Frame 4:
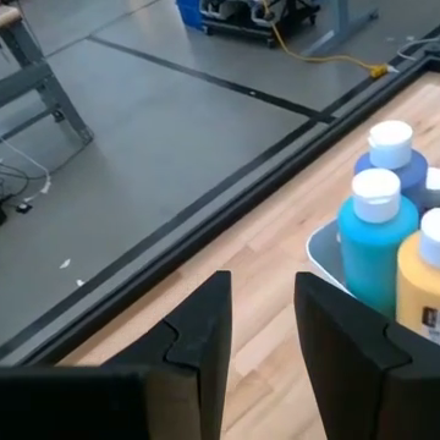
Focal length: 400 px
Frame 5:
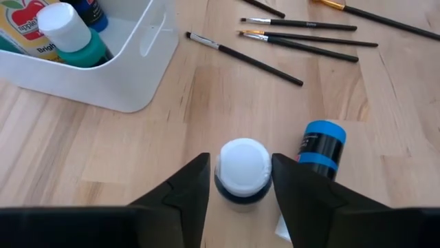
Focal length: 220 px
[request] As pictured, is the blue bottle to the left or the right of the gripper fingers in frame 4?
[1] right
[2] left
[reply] 1
